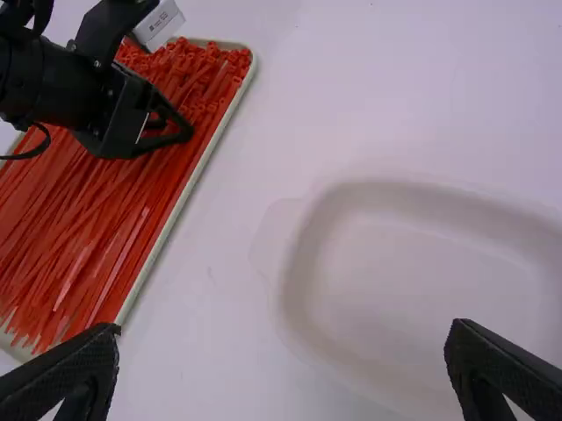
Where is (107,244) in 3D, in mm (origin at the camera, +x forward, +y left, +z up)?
(318, 162, -28)

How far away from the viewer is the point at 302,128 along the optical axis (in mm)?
332

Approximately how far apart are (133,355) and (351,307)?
0.599ft

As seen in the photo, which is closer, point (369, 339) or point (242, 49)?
point (369, 339)

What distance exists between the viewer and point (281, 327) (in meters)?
0.22

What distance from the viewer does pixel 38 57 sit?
0.22 meters

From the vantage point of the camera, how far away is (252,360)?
0.848 ft

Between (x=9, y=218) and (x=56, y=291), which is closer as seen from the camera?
(x=56, y=291)

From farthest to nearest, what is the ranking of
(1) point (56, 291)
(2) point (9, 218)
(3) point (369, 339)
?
1. (2) point (9, 218)
2. (1) point (56, 291)
3. (3) point (369, 339)

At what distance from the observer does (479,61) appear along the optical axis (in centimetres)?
31.4

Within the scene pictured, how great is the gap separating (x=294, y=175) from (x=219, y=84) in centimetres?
14.0

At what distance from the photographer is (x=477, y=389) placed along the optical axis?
0.269ft

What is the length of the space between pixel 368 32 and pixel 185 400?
38.6 centimetres

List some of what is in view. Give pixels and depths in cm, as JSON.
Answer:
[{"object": "white dish", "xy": [412, 280], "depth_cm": 25.1}]

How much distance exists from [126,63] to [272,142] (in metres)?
0.22

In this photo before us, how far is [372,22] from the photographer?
14.40 inches

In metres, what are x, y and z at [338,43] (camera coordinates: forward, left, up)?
(0.365, -0.060, 0.183)

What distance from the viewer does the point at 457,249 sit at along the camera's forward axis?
0.25 m
